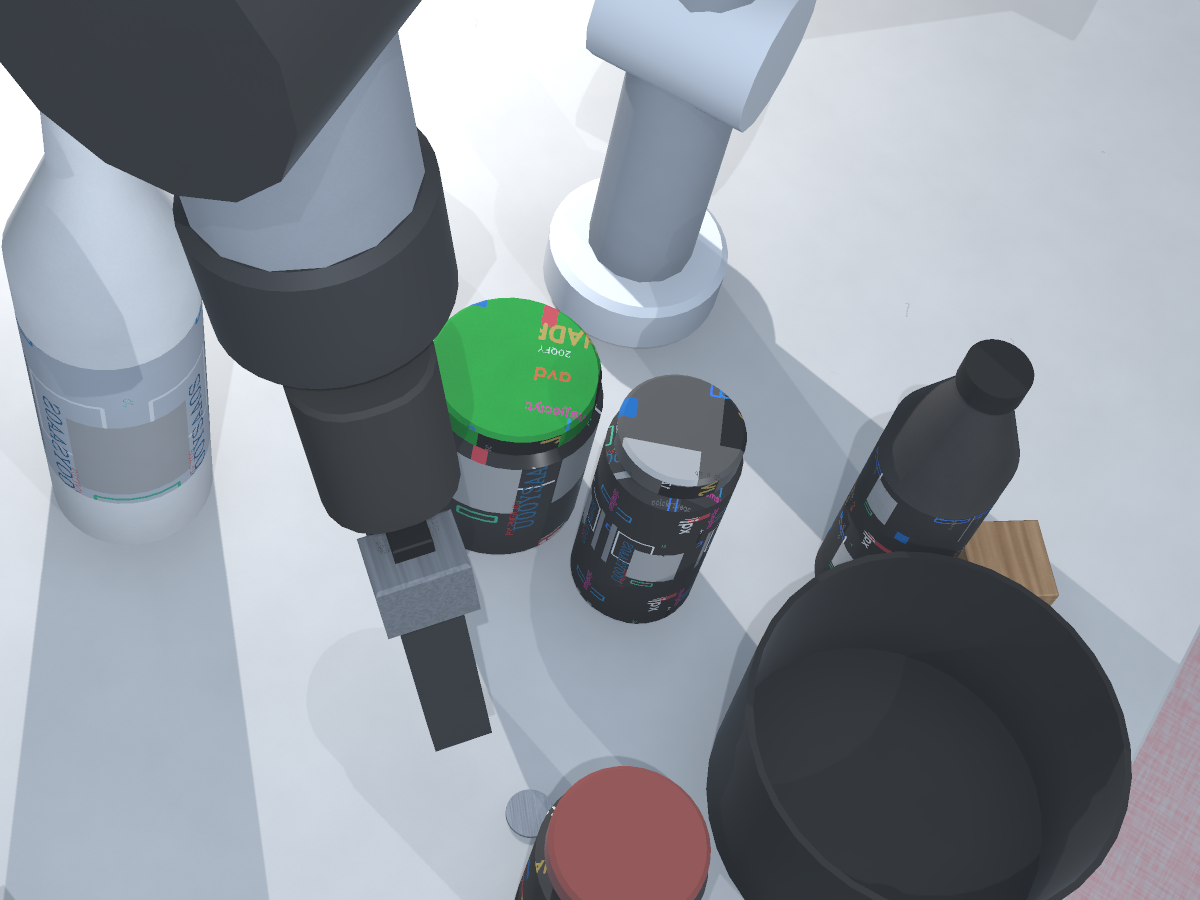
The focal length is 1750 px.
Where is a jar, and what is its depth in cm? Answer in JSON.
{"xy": [657, 497], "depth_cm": 75.8}
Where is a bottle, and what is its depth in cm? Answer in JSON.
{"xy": [937, 462], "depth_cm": 76.1}
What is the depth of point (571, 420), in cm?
78.7
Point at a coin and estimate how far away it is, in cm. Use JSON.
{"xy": [527, 812], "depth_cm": 79.9}
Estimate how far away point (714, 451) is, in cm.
75.5
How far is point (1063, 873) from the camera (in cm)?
77.2
